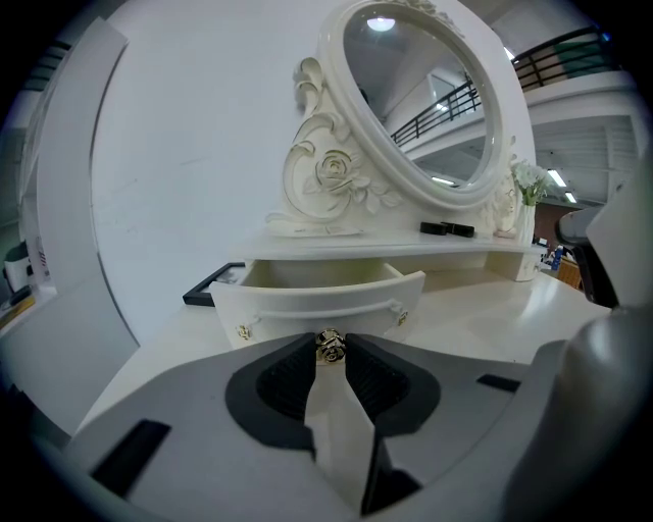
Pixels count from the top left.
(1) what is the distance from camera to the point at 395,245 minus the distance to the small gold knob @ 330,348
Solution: by 0.055 meters
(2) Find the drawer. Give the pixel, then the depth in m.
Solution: 318,303, 0.104 meters
